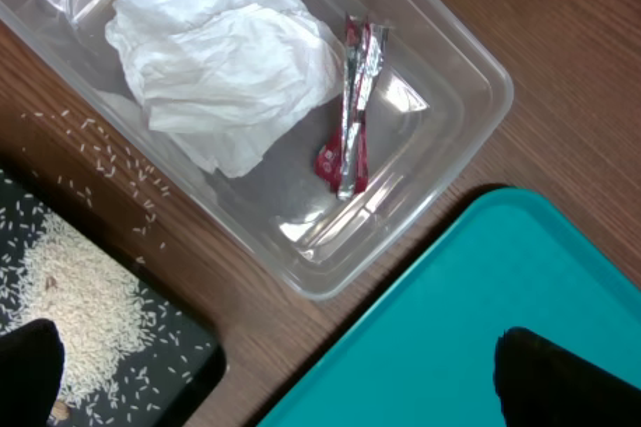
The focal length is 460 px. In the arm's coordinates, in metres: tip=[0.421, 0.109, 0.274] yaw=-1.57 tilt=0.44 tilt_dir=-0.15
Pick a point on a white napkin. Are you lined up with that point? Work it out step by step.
White napkin: at (231, 58)
Spot straight below the gripper: (257, 218)
Offset right in the image ~ -0.021 m
Offset up in the image ~ 0.119 m
Image right, in the arm's axes = (cos(yaw), sin(yaw)) = (cos(-1.57), sin(-1.57)) = (0.001, -1.000)
Image up, in the arm's axes = (-sin(yaw), cos(yaw)) = (1.000, 0.001)
Move = offset right * image right + offset up * image up = -0.021 * (0.001, -1.000) + 0.119 * (1.000, 0.001) = (0.119, 0.021) m
New position = tip + move = (0.421, 0.109) + (0.119, 0.021) = (0.540, 0.130) m
Length of the move = sqrt(0.119**2 + 0.021**2) = 0.121 m
Lined up (within 0.02 m)? 0.121 >= 0.02, so no
